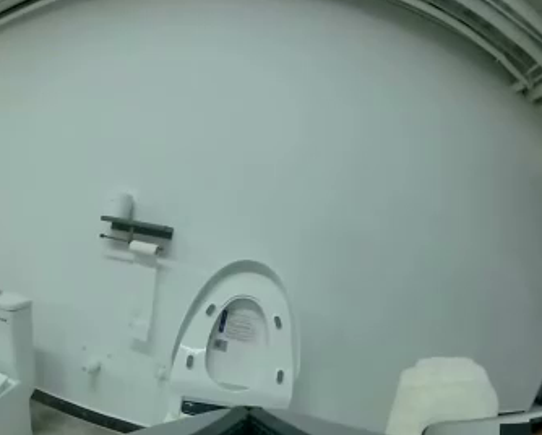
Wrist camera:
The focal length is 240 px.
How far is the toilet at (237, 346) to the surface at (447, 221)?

1112 mm

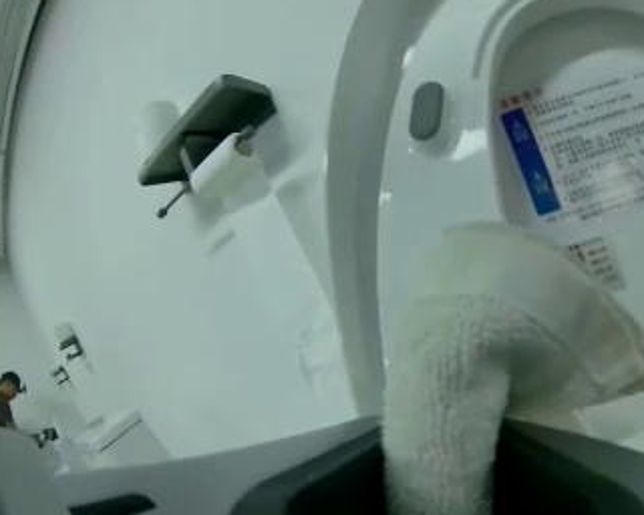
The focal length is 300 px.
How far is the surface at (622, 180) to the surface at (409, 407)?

198 mm

